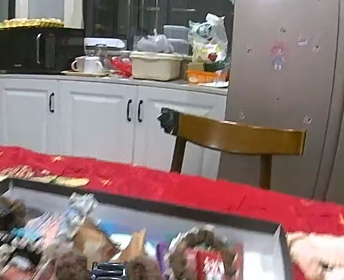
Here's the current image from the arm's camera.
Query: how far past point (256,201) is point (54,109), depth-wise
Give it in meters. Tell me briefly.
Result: Relative to point (256,201), point (54,109) is further back by 1.42 meters.
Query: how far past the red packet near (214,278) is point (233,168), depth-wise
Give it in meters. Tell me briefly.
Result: Relative to the red packet near (214,278), point (233,168) is further back by 1.16 meters.
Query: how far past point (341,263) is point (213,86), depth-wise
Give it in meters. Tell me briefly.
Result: Relative to point (341,263), point (213,86) is further back by 1.42 meters.
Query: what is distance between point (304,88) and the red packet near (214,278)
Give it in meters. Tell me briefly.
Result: The direct distance between point (304,88) and the red packet near (214,278) works out to 1.16 meters.
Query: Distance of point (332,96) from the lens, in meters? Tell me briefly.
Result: The distance from the camera to point (332,96) is 1.28 meters.
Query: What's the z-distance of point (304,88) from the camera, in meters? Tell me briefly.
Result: In this image, the depth of point (304,88) is roughly 1.30 meters.
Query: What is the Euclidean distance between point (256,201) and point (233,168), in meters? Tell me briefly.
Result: The direct distance between point (256,201) and point (233,168) works out to 0.93 meters.
